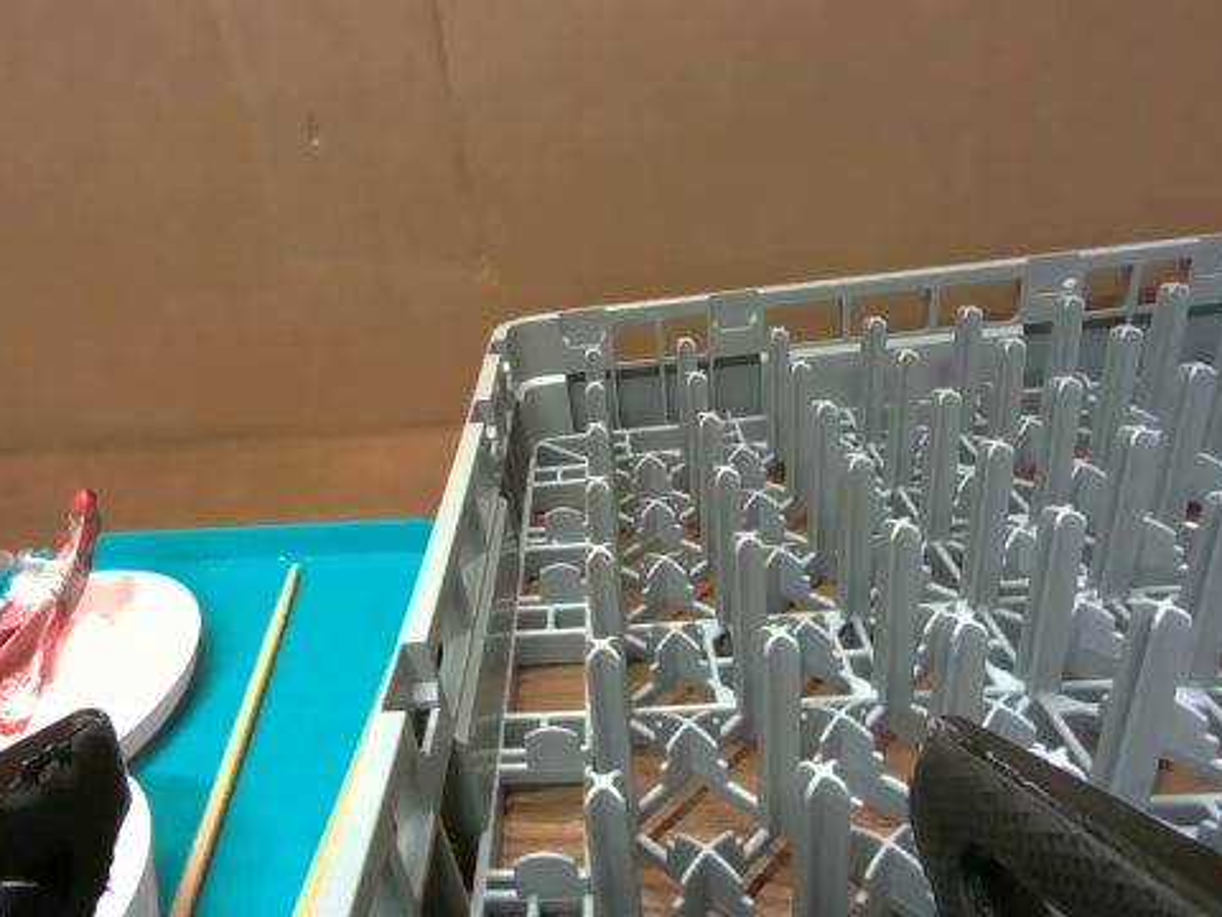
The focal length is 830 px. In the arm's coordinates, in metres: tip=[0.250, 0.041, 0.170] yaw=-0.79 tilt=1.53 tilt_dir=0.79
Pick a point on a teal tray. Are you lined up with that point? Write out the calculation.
Teal tray: at (355, 556)
Where the gripper would land if it went straight down: below the picture
Error right in the picture ≈ -0.128 m
Error up in the picture ≈ 0.344 m
Picture right, in the arm's axes = (cos(yaw), sin(yaw)) = (cos(-0.79), sin(-0.79)) = (0.704, -0.710)
Picture up, in the arm's axes = (-sin(yaw), cos(yaw)) = (0.710, 0.704)
Move = error right × picture right + error up × picture up = -0.128 × (0.704, -0.710) + 0.344 × (0.710, 0.704) = (0.154, 0.333) m
Goal = tip + move = (0.250, 0.041) + (0.154, 0.333) = (0.404, 0.374) m
Distance to move = √(0.154² + 0.333²) = 0.367 m
Lined up (within 0.02 m)? 0.367 ≥ 0.02, so no
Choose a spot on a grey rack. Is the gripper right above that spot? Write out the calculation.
Grey rack: at (650, 531)
Where the gripper would land if it went straight down: below the picture
Error right in the picture ≈ 0.045 m
Error up in the picture ≈ 0.304 m
Picture right, in the arm's axes = (cos(yaw), sin(yaw)) = (cos(-0.79), sin(-0.79)) = (0.704, -0.710)
Picture up, in the arm's axes = (-sin(yaw), cos(yaw)) = (0.710, 0.704)
Move = error right × picture right + error up × picture up = 0.045 × (0.704, -0.710) + 0.304 × (0.710, 0.704) = (0.248, 0.182) m
Goal = tip + move = (0.250, 0.041) + (0.248, 0.182) = (0.498, 0.223) m
Distance to move = √(0.248² + 0.182²) = 0.308 m
Lined up (within 0.02 m)? 0.308 ≥ 0.02, so no
